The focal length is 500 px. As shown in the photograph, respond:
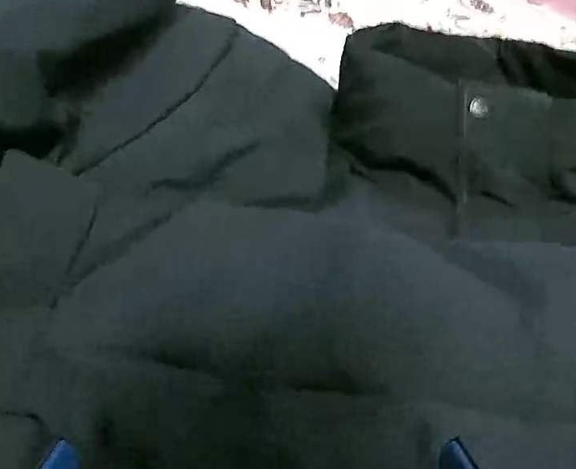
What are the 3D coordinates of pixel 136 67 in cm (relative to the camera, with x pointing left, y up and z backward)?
(7.2, 8.4, -22.8)

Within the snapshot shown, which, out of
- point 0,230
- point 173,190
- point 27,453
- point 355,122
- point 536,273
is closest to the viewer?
point 27,453

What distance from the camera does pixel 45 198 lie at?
0.559 ft

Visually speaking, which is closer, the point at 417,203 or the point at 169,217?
the point at 169,217

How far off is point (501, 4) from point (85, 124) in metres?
0.731

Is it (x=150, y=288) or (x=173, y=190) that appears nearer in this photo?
(x=150, y=288)

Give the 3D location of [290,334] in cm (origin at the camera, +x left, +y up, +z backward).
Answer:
(-0.1, -3.3, -16.3)

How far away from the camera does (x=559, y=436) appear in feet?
0.448

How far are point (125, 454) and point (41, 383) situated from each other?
1.46 inches

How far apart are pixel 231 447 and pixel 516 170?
224 millimetres

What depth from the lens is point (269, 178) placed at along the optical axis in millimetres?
247

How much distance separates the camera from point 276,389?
15.0 centimetres

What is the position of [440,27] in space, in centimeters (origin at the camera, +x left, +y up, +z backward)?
(-20.3, 27.8, -60.1)

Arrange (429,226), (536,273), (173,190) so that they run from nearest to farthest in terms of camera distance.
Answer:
(536,273), (173,190), (429,226)

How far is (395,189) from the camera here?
279 millimetres

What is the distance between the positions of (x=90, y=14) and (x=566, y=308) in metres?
0.232

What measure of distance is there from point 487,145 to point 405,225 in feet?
0.251

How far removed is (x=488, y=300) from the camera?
0.171m

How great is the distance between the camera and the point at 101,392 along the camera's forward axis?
0.142 m

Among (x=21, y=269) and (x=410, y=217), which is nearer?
(x=21, y=269)

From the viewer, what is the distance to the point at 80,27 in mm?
190

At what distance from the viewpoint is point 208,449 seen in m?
0.133
